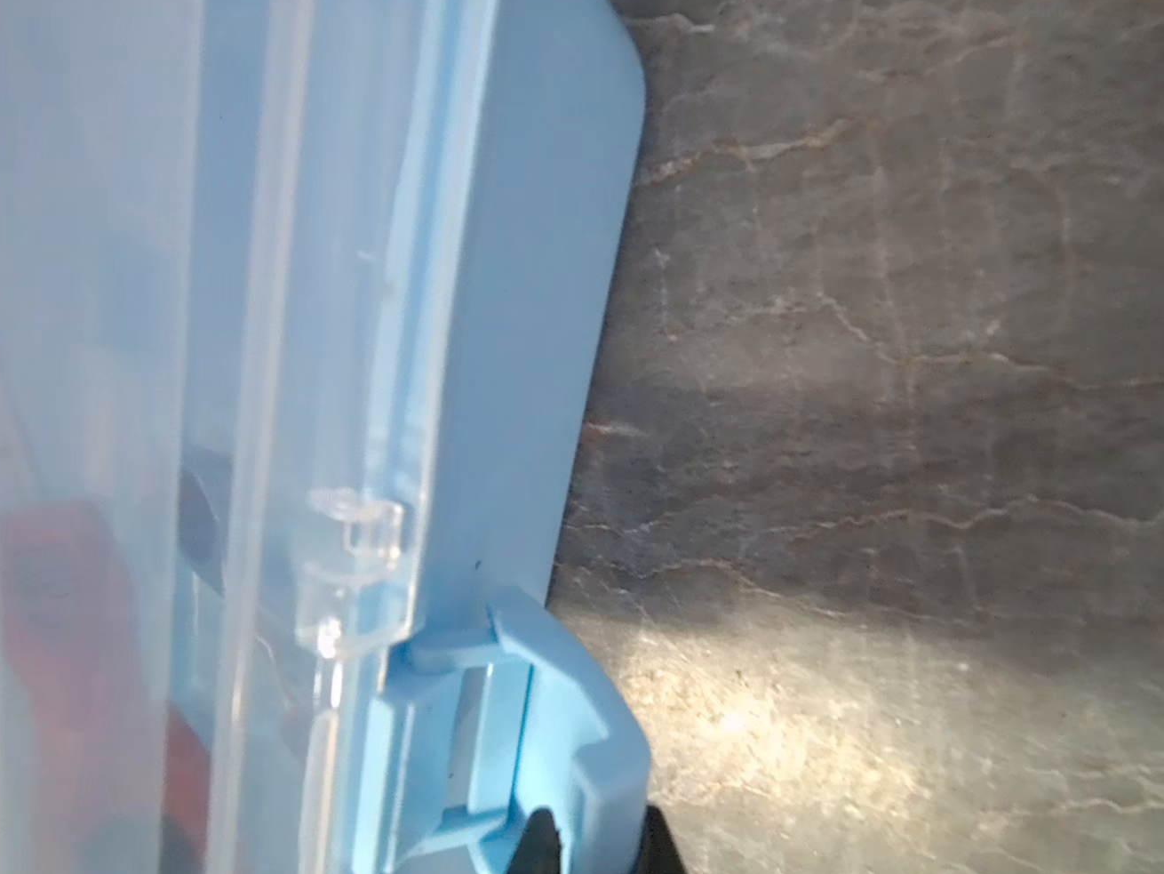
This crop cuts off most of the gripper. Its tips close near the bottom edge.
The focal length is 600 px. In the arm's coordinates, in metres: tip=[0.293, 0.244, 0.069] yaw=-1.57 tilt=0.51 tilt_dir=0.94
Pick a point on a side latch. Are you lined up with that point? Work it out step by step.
Side latch: at (562, 710)
Where the gripper would land: (682, 692)
Offset right in the picture ≈ -0.003 m
Offset up in the picture ≈ 0.023 m (as if seen from straight overhead; perspective puts the point's pixel below the landing spot)
Picture right, in the arm's axes = (cos(yaw), sin(yaw)) = (cos(-1.57), sin(-1.57)) = (0.001, -1.000)
Picture up, in the arm's axes = (-sin(yaw), cos(yaw)) = (1.000, 0.001)
Move = offset right × picture right + offset up × picture up = -0.003 × (0.001, -1.000) + 0.023 × (1.000, 0.001) = (0.023, 0.003) m
Goal = tip + move = (0.293, 0.244) + (0.023, 0.003) = (0.316, 0.247) m
Length of the move = √(0.023² + 0.003²) = 0.023 m
Lined up (within 0.02 m)? 0.023 ≥ 0.02, so no
